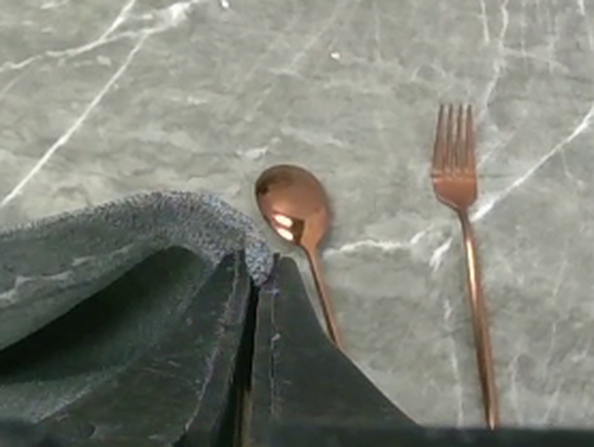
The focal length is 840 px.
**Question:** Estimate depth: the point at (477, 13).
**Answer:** Roughly 21.5 inches.

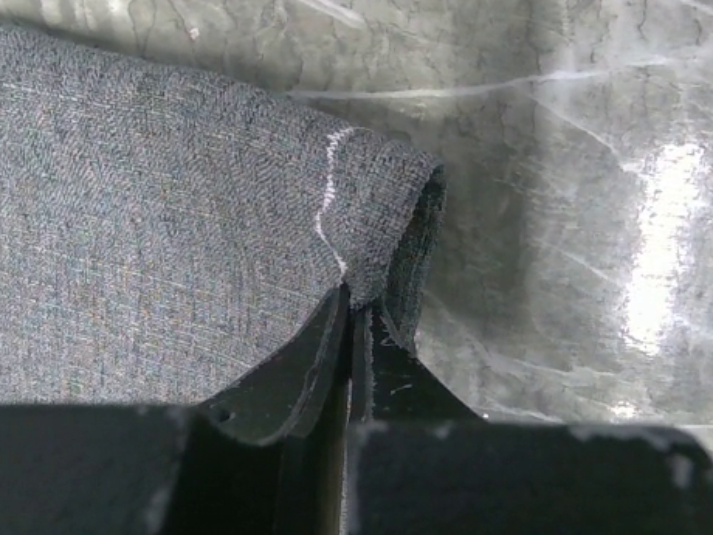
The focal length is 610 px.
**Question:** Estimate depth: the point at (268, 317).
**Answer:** Roughly 6.5 inches.

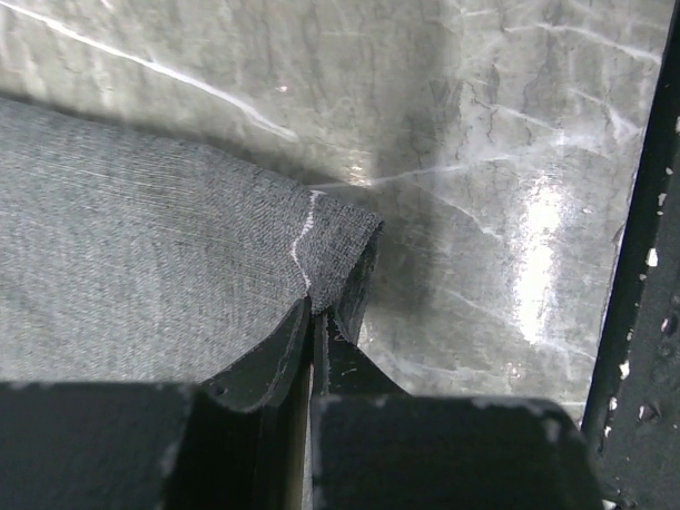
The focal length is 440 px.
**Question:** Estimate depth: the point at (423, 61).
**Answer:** Roughly 5.1 inches.

